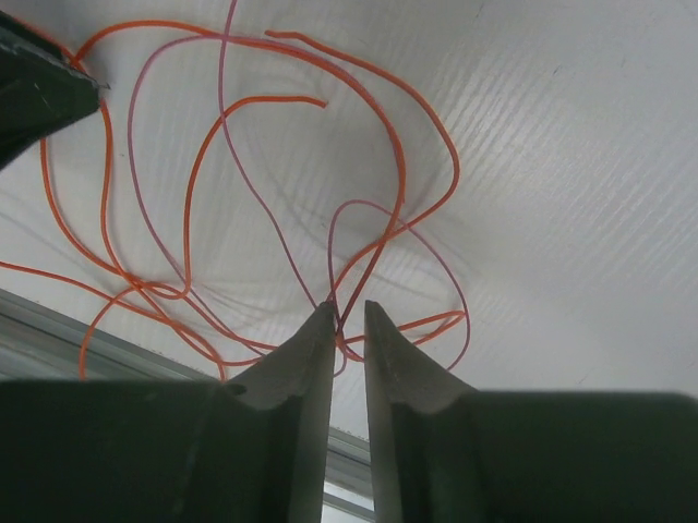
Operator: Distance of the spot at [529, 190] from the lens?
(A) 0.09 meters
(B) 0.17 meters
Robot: (B) 0.17 meters
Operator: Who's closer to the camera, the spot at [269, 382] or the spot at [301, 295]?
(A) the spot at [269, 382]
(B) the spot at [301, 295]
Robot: (A) the spot at [269, 382]
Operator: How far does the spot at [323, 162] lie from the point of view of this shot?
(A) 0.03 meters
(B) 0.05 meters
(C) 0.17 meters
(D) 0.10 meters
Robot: (C) 0.17 meters
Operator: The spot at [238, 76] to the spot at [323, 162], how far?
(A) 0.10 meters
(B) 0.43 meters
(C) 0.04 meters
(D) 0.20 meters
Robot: (C) 0.04 meters
